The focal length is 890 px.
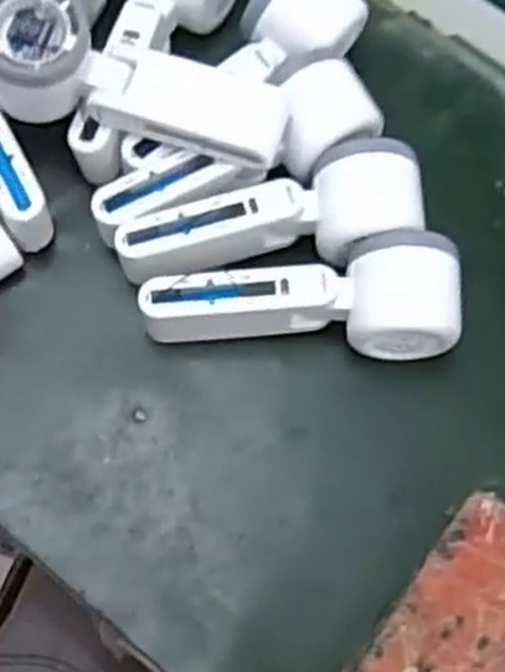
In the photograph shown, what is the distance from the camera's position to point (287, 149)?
1.663 ft

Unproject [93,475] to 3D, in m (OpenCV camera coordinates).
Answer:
(-0.085, 0.075, 0.472)

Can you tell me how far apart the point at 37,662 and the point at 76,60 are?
1.176 feet

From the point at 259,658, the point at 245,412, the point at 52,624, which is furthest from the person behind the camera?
the point at 52,624

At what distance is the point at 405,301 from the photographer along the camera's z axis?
18.77 inches

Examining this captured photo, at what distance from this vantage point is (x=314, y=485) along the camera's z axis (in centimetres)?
48.0

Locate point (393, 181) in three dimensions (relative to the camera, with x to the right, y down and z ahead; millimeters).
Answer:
(76, -83, 494)

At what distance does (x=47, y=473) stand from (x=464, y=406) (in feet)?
0.763

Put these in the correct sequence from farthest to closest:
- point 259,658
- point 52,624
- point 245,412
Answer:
point 52,624, point 245,412, point 259,658

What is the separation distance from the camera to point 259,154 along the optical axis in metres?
0.482

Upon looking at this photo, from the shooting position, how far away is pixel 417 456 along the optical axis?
0.493 m

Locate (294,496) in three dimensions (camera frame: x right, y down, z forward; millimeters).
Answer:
(23, 86, 475)

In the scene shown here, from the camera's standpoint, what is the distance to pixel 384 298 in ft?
1.570

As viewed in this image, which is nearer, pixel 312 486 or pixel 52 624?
pixel 312 486

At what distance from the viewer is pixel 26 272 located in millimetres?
512

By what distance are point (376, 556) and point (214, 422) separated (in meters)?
0.112

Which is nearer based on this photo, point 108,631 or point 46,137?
point 108,631

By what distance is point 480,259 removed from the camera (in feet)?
1.758

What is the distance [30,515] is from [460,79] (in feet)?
1.208

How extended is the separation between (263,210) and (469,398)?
6.11 inches

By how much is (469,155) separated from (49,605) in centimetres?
38.8

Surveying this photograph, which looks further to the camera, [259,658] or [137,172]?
[137,172]

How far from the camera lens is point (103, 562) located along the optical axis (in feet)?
1.488
